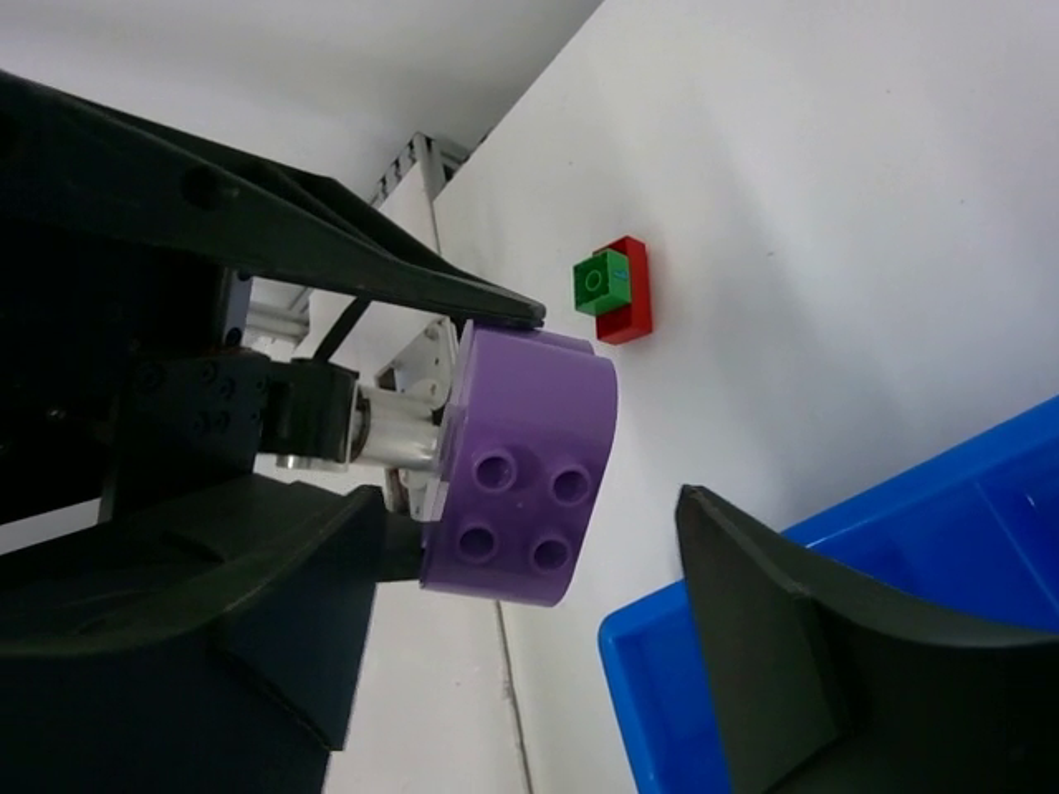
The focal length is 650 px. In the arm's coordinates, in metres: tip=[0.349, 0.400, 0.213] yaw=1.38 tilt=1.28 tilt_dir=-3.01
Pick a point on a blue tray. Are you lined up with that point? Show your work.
Blue tray: pixel (962, 530)
Where the gripper would land if it went straight down: (529, 499)
Error right in the image ≈ 0.032 m
Error up in the image ≈ 0.002 m
Image right, in the arm's axes = (cos(yaw), sin(yaw)) = (cos(1.38), sin(1.38)) = (0.190, 0.982)
Image up, in the arm's axes = (-sin(yaw), cos(yaw)) = (-0.982, 0.190)
Move = error right · image right + error up · image up = 0.032 · (0.190, 0.982) + 0.002 · (-0.982, 0.190) = (0.004, 0.032) m
Goal = tip + move = (0.349, 0.400) + (0.004, 0.032) = (0.353, 0.432) m
Length of the move = √(0.004² + 0.032²) = 0.032 m
Lined up (within 0.02 m)? 0.032 ≥ 0.02, so no
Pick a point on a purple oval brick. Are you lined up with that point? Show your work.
Purple oval brick: pixel (531, 414)
Where the gripper would land if it went straight down: (529, 499)
Error right in the image ≈ 0.013 m
Error up in the image ≈ 0.015 m
Image right, in the arm's axes = (cos(yaw), sin(yaw)) = (cos(1.38), sin(1.38)) = (0.190, 0.982)
Image up, in the arm's axes = (-sin(yaw), cos(yaw)) = (-0.982, 0.190)
Move = error right · image right + error up · image up = 0.013 · (0.190, 0.982) + 0.015 · (-0.982, 0.190) = (-0.012, 0.016) m
Goal = tip + move = (0.349, 0.400) + (-0.012, 0.016) = (0.337, 0.416) m
Length of the move = √((-0.012)² + 0.016²) = 0.02000 m
Lined up (within 0.02 m)? 0.02000 ≥ 0.02, so no
